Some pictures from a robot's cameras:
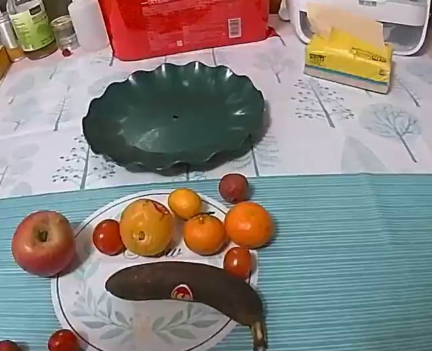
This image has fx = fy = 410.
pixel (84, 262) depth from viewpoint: 39.2 centimetres.
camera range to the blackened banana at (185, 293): 33.7 centimetres.
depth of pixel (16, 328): 33.7 centimetres.
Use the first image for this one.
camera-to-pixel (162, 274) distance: 34.4 centimetres.
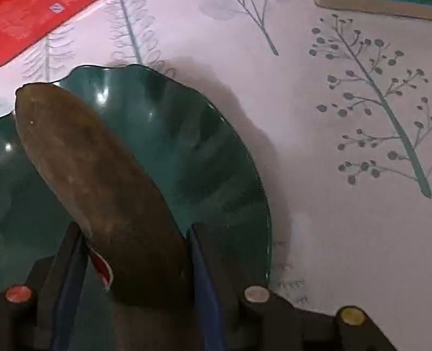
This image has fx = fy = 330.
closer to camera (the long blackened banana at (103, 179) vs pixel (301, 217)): The long blackened banana at (103, 179).
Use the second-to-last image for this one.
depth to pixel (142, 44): 68.1 centimetres.
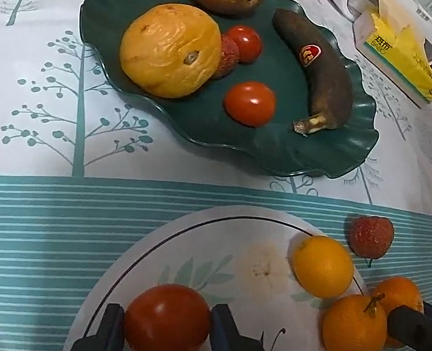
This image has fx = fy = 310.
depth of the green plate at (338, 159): 19.5 centimetres.
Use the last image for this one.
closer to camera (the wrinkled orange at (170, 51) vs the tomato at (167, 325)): The tomato.
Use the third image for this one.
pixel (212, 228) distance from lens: 15.7 centimetres.
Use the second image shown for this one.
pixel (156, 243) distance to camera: 10.5 centimetres.
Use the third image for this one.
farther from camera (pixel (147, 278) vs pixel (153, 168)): Pixel (153, 168).
